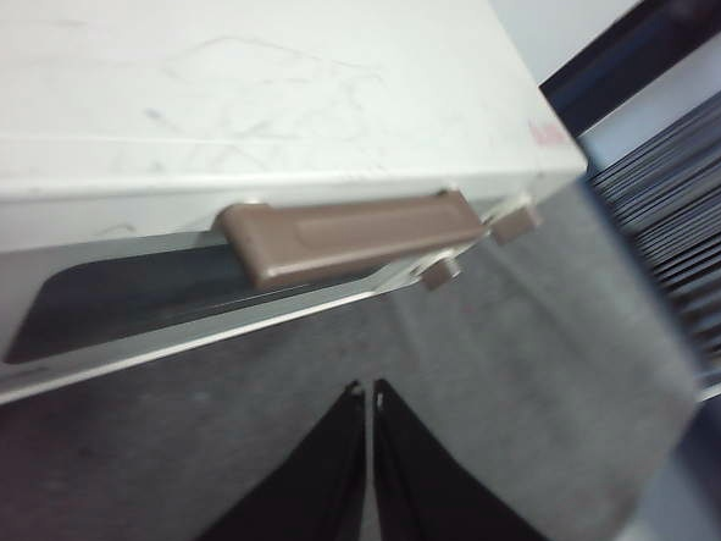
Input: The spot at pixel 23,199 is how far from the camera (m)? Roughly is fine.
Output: 0.13 m.
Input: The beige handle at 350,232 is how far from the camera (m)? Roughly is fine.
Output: 0.20 m.
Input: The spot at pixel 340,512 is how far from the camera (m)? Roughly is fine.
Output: 0.08 m.
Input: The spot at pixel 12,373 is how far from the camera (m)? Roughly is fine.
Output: 0.24 m.
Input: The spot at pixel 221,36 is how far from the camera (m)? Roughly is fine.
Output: 0.19 m.
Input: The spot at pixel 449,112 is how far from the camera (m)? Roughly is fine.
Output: 0.27 m.
